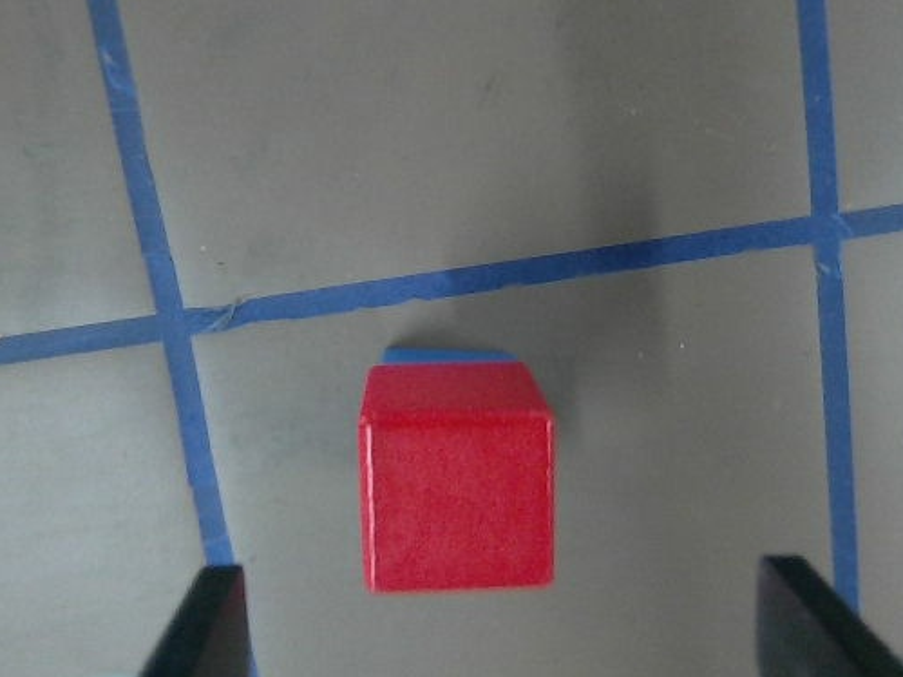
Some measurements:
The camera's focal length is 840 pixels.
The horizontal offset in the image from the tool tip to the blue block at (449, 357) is 0.007 m left.
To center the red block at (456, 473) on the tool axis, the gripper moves 0.006 m left and 0.003 m up.
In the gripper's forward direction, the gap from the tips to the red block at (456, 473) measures 0.049 m.
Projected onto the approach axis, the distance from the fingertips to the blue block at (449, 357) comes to 0.139 m.
